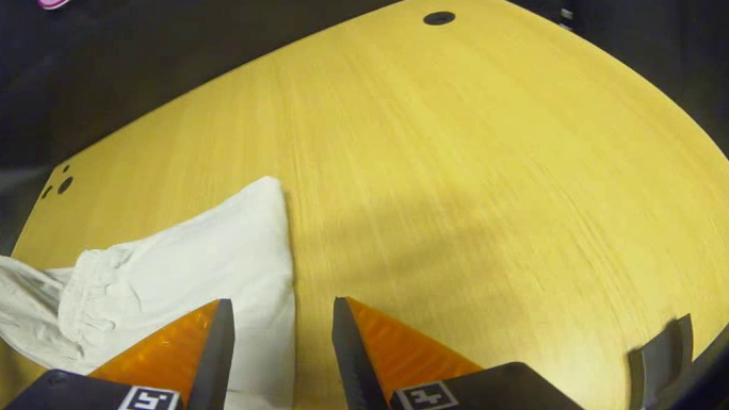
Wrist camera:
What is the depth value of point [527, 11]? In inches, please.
17.3 inches
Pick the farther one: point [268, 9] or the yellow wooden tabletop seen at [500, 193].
Point [268, 9]
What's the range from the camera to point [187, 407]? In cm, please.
7.0 centimetres
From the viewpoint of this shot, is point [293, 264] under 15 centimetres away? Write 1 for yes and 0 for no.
0
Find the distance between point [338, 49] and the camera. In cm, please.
52.4 centimetres
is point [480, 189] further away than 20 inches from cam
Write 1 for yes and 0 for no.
0
